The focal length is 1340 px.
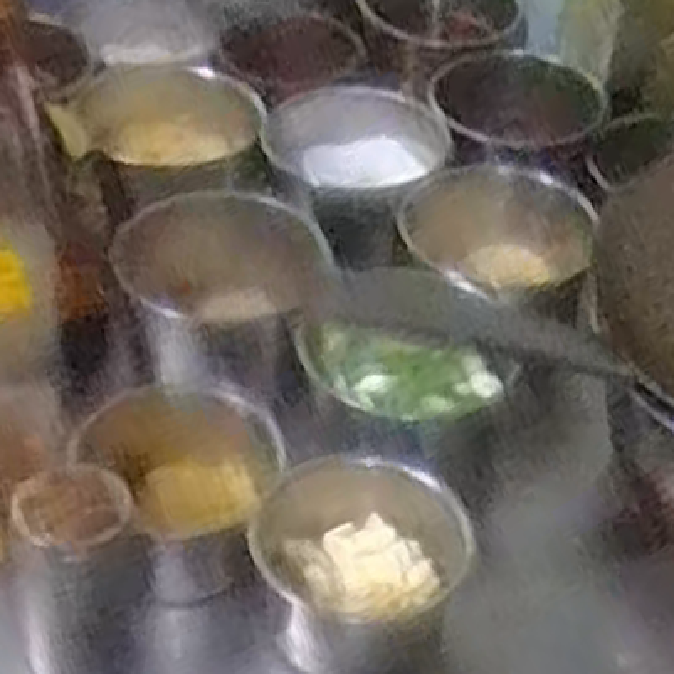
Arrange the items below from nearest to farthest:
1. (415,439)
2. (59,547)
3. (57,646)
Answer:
(59,547), (57,646), (415,439)

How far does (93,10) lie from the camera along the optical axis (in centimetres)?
129.0

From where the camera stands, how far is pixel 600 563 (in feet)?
2.90

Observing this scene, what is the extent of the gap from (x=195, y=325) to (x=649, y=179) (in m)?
0.35

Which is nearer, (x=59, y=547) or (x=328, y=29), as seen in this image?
(x=59, y=547)

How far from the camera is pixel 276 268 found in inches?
42.72

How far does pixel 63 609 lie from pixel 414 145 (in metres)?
0.52

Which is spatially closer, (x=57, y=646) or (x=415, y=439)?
(x=57, y=646)

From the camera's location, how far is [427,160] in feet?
3.82

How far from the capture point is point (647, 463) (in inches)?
35.00

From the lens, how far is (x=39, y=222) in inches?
37.72

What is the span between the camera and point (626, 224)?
37.00 inches

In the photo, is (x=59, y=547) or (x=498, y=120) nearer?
(x=59, y=547)

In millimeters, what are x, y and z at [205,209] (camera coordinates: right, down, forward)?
(-101, -99, 1055)

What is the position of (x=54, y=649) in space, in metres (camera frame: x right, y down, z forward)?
(-0.173, 0.193, 0.839)

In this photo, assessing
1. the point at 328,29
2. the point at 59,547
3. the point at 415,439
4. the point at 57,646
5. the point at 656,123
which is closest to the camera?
the point at 59,547

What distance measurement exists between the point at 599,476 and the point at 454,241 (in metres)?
0.28

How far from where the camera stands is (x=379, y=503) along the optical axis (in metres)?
0.88

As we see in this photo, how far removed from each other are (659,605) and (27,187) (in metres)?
0.51

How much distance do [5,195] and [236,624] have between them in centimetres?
33.2

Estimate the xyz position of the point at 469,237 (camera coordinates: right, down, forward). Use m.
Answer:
(0.111, -0.083, 1.120)

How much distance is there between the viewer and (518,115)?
45.66 inches

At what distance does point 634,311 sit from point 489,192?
9.10 inches
